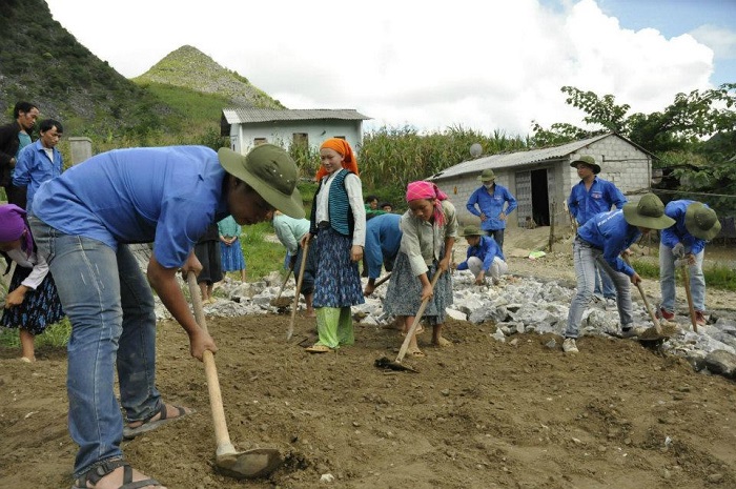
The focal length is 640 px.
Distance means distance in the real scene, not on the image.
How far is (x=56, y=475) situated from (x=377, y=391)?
190 cm

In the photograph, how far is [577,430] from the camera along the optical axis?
3.52 metres

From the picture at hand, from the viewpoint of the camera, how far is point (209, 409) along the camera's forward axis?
10.8 feet

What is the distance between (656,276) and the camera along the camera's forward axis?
35.8 ft

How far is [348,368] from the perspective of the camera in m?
4.52

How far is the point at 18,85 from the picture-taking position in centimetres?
3759

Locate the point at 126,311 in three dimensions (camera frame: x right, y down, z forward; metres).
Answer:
(-1.12, 0.31, 2.97)

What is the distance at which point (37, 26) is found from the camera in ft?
145

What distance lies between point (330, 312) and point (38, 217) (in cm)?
277

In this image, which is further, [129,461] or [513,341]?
[513,341]

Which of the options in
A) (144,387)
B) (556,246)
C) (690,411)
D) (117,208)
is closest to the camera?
(117,208)

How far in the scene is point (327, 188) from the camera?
5059mm

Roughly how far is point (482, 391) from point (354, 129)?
2699 centimetres

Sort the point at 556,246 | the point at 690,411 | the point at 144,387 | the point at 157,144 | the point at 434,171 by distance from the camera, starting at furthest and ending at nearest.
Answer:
1. the point at 157,144
2. the point at 434,171
3. the point at 556,246
4. the point at 690,411
5. the point at 144,387

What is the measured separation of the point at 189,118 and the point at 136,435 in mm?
41289

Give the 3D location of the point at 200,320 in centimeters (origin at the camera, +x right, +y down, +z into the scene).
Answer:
(-81, 36, 309)

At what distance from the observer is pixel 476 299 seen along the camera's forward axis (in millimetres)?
7738

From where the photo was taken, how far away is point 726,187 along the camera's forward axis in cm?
1384

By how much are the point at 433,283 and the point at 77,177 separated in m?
3.08

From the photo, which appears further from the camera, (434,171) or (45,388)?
(434,171)

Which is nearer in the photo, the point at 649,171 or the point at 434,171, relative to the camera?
the point at 649,171

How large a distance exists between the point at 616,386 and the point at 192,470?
9.74 feet

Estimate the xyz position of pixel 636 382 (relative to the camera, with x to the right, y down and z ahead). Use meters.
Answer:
(1.87, 0.96, 4.48)
